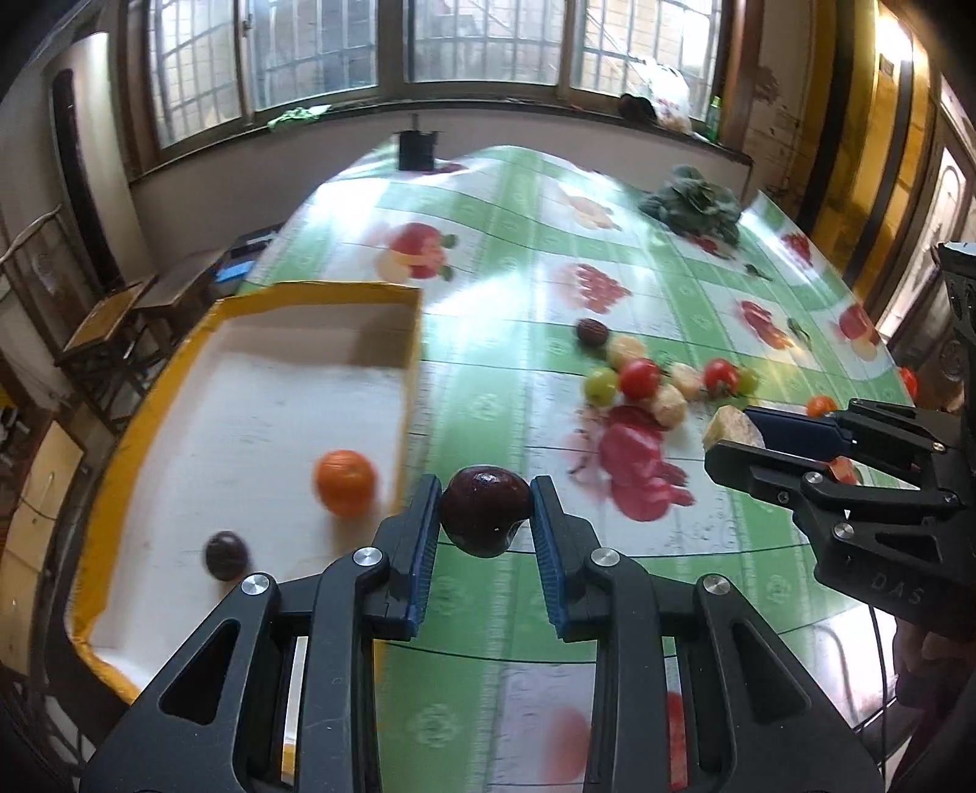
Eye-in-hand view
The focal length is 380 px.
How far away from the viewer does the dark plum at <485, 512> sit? roughly 0.105 m
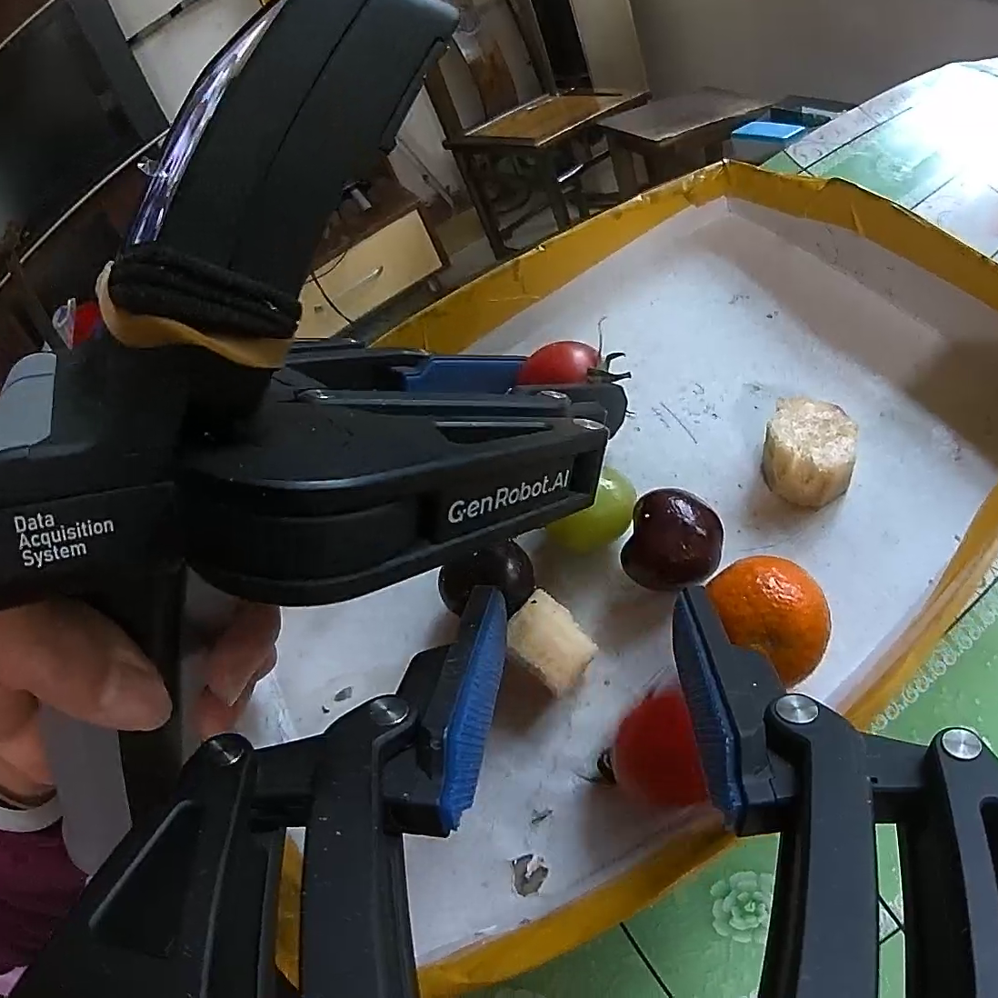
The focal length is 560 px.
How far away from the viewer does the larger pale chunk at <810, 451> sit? roughly 0.158 m
